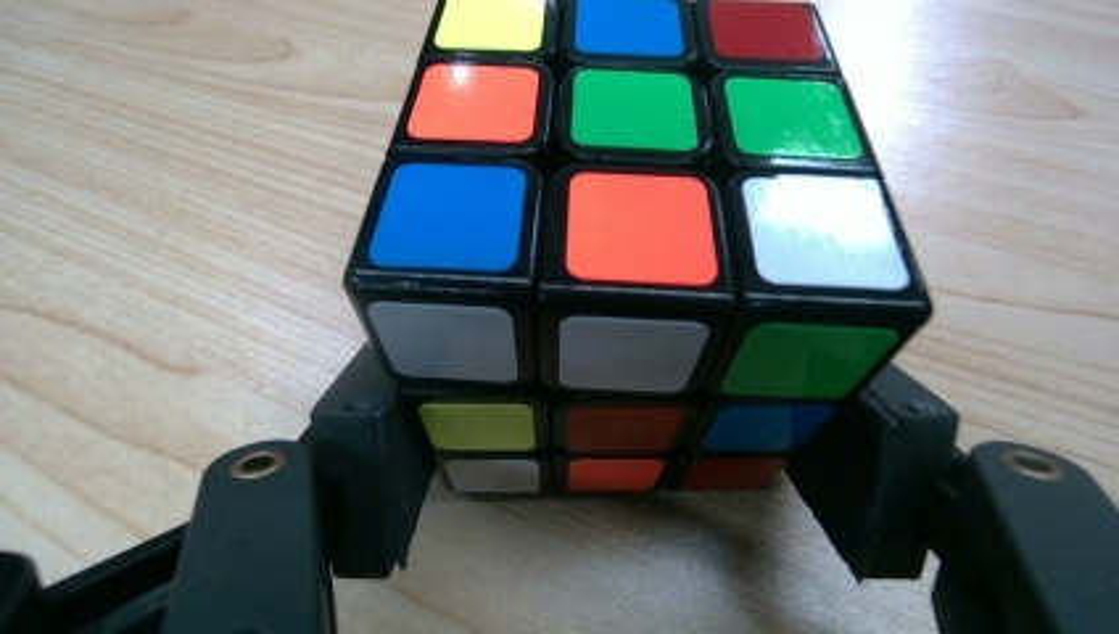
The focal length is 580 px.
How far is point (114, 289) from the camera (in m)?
0.126
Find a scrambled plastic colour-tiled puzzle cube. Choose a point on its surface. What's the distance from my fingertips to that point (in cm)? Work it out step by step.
Where the fingertips would meet: pixel (602, 350), depth: about 11.2 cm
Scrambled plastic colour-tiled puzzle cube: pixel (634, 286), depth: about 5.3 cm
Forward = object depth - fingertip depth = 5.3 - 11.2 = -5.9 cm
Right of the fingertips: about -0.2 cm
Down from the fingertips: about -0.9 cm
Straight-line distance = sqrt(forward^2 + right^2 + down^2) = sqrt((-5.9)^2 + (-0.2)^2 + (-0.9)^2) = 6.0 cm
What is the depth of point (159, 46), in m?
0.172
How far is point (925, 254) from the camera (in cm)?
13.0
